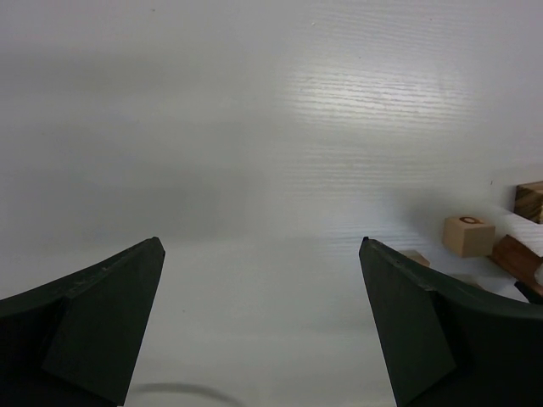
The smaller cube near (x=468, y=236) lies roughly 227 mm from the fingertips.
